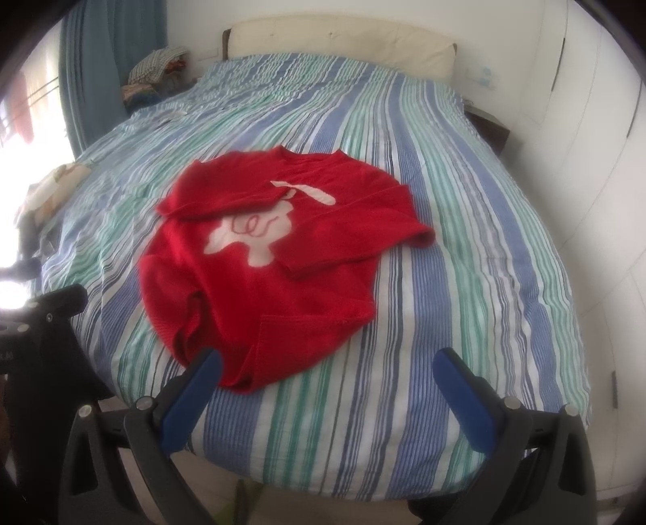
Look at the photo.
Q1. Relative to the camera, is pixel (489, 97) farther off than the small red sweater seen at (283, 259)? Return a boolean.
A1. True

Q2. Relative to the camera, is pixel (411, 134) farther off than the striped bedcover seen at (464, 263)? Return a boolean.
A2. True

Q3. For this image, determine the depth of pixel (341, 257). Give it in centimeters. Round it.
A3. 31 centimeters

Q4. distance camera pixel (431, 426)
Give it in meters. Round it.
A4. 0.21 meters

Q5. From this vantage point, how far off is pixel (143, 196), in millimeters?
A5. 401 millimeters

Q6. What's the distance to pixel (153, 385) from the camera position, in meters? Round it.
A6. 0.21 meters

